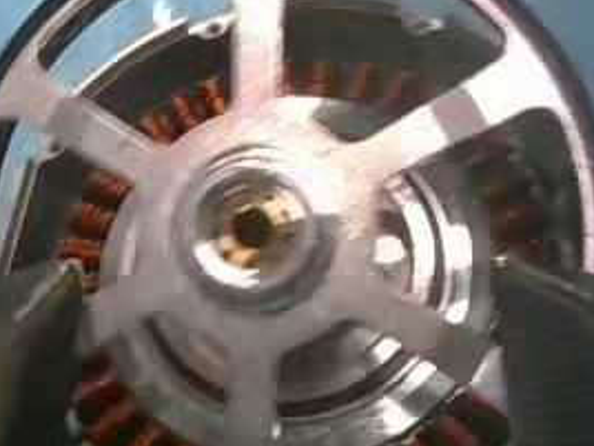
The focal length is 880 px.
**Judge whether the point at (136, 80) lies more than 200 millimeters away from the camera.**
no

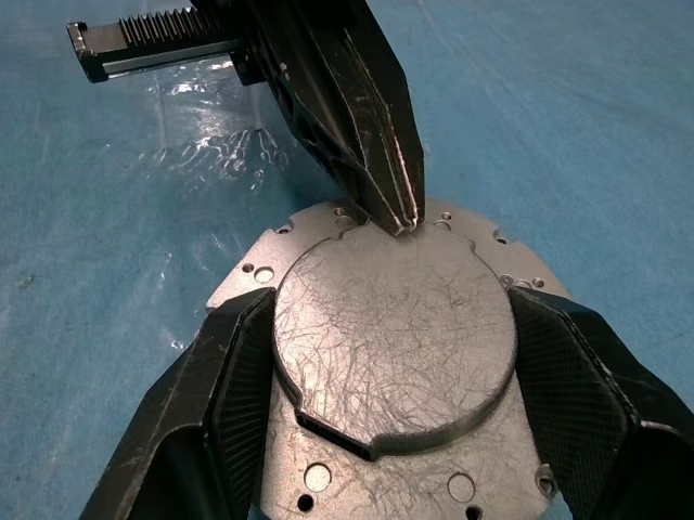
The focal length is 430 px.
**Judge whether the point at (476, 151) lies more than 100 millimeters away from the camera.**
yes

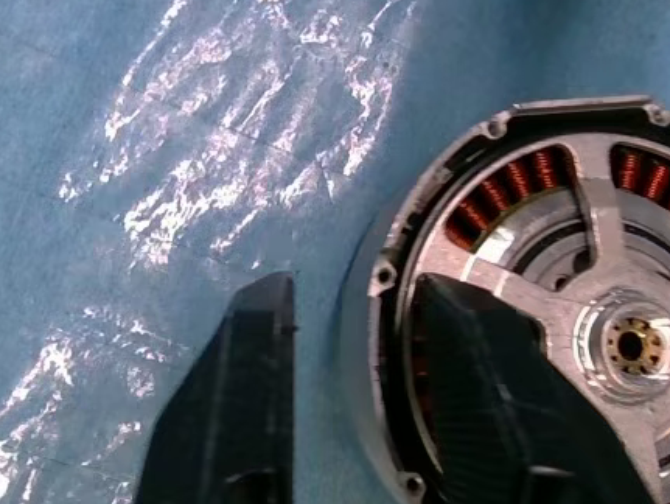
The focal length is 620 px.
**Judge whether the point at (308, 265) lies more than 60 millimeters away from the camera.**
yes

